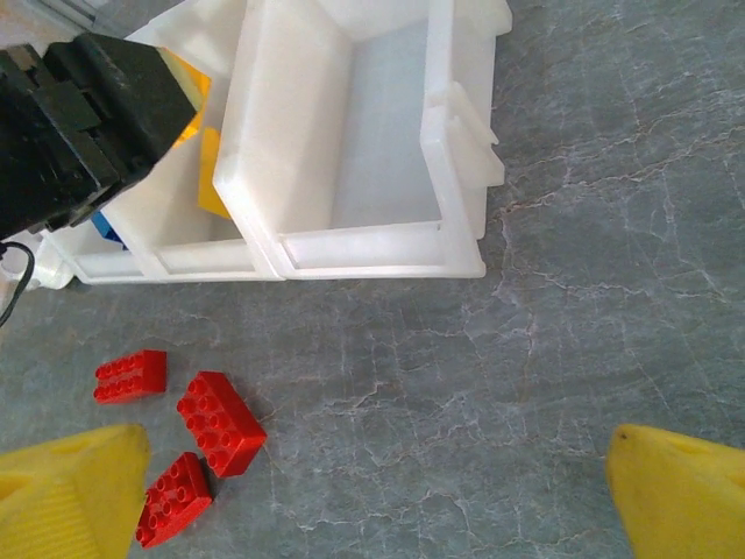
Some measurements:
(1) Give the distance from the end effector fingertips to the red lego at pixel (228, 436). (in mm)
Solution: 204 millimetres.
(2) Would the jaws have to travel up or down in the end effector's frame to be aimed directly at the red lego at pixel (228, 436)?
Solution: Down.
